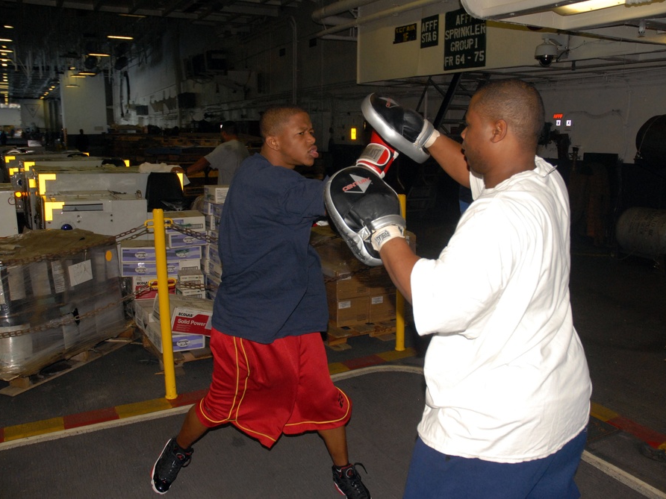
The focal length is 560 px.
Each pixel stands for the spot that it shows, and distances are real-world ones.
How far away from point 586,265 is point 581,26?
6612 millimetres

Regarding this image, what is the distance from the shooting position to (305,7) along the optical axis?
15.5 m

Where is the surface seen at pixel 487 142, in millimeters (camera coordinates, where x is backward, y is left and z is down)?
(-1662, -463, -321)

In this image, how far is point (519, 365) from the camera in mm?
1586

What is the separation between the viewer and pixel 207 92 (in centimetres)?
2330

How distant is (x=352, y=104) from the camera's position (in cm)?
1477

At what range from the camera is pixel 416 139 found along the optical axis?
2287 millimetres

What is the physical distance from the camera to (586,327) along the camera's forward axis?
6.18 metres

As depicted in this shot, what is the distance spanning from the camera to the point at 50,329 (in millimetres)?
4484

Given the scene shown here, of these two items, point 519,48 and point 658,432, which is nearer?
point 658,432

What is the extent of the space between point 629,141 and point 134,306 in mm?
8809

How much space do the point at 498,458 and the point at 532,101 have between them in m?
1.04

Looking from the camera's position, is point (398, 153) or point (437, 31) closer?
point (398, 153)

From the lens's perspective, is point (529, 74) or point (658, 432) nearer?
point (658, 432)

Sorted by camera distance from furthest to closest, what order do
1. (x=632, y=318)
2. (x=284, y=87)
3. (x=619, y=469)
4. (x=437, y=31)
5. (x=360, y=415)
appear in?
(x=284, y=87), (x=437, y=31), (x=632, y=318), (x=360, y=415), (x=619, y=469)

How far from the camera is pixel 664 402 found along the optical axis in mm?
4414

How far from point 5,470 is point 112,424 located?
698 millimetres

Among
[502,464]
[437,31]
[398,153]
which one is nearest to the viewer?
[502,464]

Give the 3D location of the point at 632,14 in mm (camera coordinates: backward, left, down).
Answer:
(-3031, -1629, -1281)

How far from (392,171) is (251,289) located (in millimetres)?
9412

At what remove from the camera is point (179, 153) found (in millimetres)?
11457

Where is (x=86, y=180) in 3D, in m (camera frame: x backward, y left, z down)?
(-6.58, 2.91, -0.82)

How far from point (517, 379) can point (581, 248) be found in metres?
10.2
